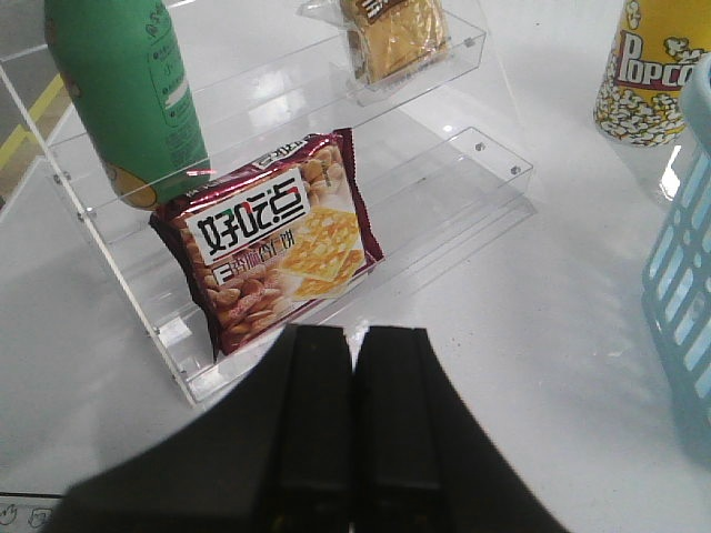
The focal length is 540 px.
i need to know: does the green bottle go farther from the camera or closer to the camera when it's moved to the popcorn cup?
A: farther
B: closer
A
To sit in the horizontal centre of the image, should the green bottle move right or left?
A: right
B: left
A
Relative to the dark brown biscuit wrapper, is the popcorn cup on the left or the right in the image?
A: left
B: right
B
Is the 300 mm finger gap too small to fit the dark brown biscuit wrapper?
A: No
B: Yes
A
